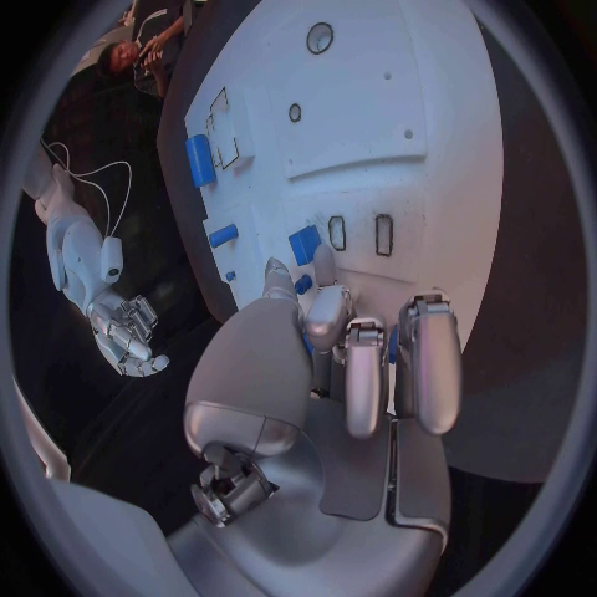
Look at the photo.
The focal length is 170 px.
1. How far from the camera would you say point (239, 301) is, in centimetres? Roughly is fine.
34 centimetres.
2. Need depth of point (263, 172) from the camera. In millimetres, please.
159 millimetres.
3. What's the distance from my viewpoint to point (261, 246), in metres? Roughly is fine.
0.22 metres.
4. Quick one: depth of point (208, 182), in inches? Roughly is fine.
8 inches.
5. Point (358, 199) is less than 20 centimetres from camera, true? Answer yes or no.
Yes.
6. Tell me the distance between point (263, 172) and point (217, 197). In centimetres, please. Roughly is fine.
13 centimetres.
